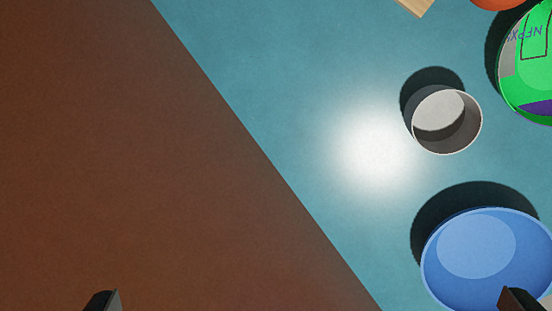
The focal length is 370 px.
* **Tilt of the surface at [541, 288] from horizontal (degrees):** 73
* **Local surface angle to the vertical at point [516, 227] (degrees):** 42
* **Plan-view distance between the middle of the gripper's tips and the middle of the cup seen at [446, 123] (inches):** 4.7
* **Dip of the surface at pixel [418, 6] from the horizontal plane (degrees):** 0
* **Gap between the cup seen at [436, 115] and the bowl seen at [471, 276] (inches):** 2.7
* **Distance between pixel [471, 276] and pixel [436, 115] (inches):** 8.3
